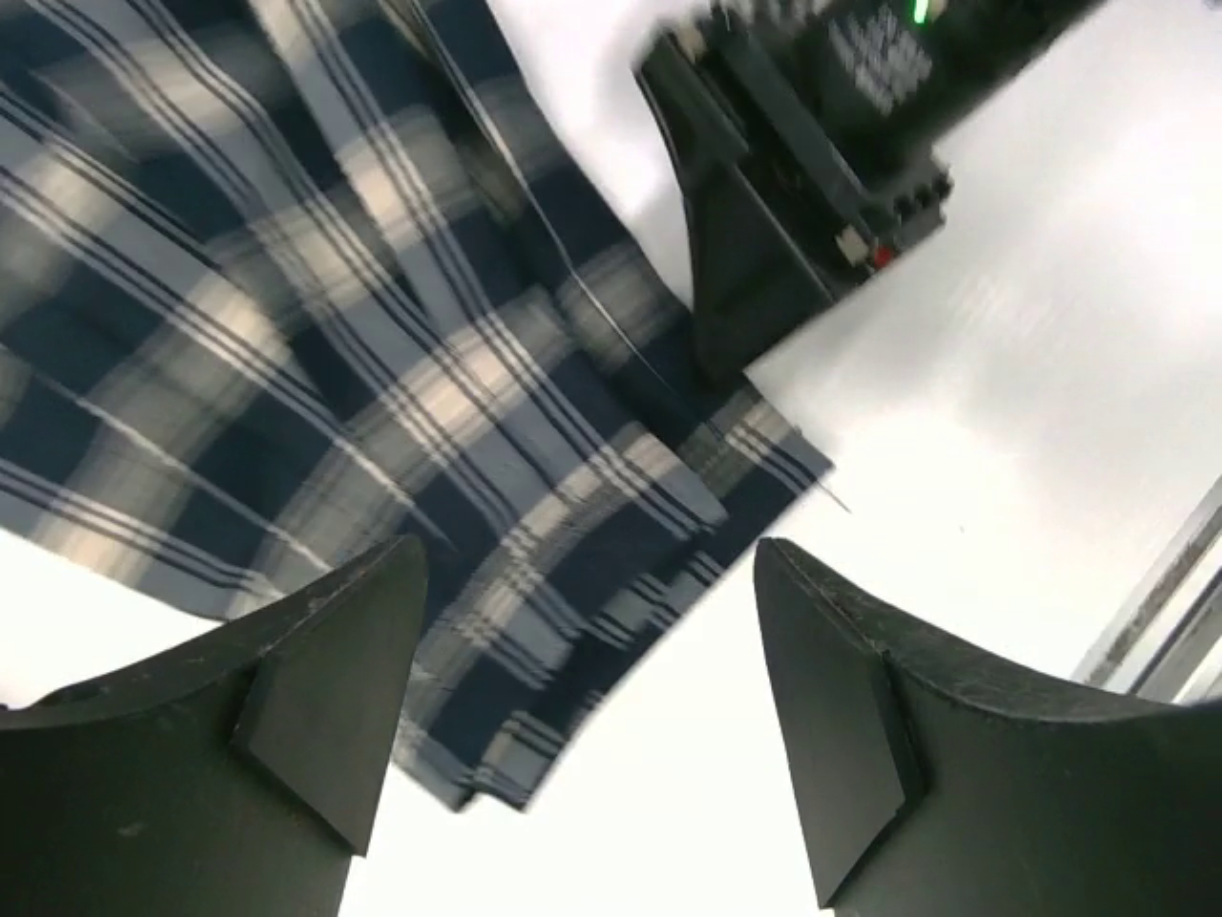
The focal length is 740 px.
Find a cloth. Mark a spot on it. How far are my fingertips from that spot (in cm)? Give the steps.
Where the fingertips would meet: pixel (593, 540), depth ≈ 14.9 cm
Cloth: pixel (325, 304), depth ≈ 30.6 cm
Forward = object depth - fingertip depth = 30.6 - 14.9 = 15.7 cm
Right of the fingertips ≈ -11.9 cm
Down from the fingertips ≈ -8.1 cm
Distance = sqrt(forward^2 + right^2 + down^2) = sqrt(15.7^2 + (-11.9)^2 + (-8.1)^2) = 21.3 cm
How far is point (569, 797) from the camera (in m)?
0.346
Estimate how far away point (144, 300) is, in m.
0.290
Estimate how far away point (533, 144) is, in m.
0.313
